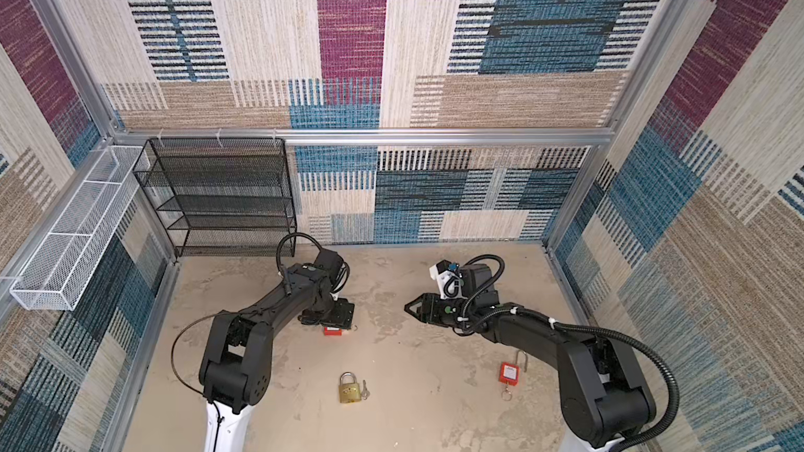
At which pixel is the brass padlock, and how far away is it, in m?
(349, 393), 0.914 m
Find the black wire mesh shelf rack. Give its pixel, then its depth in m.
(213, 196), 1.127 m
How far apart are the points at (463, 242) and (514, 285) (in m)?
0.222
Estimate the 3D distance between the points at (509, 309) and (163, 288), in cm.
97.3
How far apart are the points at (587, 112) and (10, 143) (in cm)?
120.9
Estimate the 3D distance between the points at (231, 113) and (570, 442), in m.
0.945
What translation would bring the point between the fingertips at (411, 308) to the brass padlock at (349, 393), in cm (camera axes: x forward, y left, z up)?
-4.7, 15.1, -19.2
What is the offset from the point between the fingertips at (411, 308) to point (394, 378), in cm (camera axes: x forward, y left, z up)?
-1.7, 4.4, -16.4
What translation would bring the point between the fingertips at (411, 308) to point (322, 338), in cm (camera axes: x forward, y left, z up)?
6.7, 22.1, -8.3
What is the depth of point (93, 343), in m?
0.883
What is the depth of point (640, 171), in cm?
90.4
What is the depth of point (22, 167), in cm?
70.3
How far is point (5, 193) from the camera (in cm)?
66.4
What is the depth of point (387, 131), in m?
0.997
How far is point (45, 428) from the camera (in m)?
0.741
